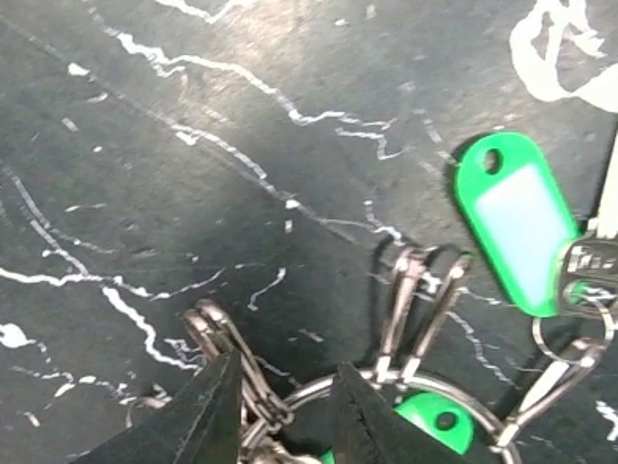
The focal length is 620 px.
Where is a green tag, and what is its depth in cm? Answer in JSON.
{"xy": [513, 205], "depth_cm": 14.8}
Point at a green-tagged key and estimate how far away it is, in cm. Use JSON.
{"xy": [446, 422], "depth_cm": 16.5}
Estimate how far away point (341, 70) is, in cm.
14.3
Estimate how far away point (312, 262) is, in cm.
15.5
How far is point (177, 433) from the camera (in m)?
0.095
